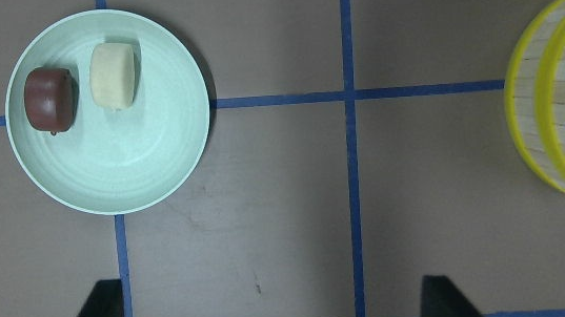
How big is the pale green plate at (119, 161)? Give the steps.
Real size ≈ 20.0 cm
Opposite edges: (5, 111), (208, 111)
Apparent size = 208 − 5 = 203 px
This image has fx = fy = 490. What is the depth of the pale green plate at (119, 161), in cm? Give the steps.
Depth = focal length × real size / apparent size = 490 × 20.0 / 203 = 48.3 cm
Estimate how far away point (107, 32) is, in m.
0.486
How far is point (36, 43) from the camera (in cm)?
47.1
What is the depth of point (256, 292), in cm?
50.6
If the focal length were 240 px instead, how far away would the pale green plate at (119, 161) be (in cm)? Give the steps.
Depth = focal length × real size / apparent size = 240 × 20.0 / 203 = 23.6 cm
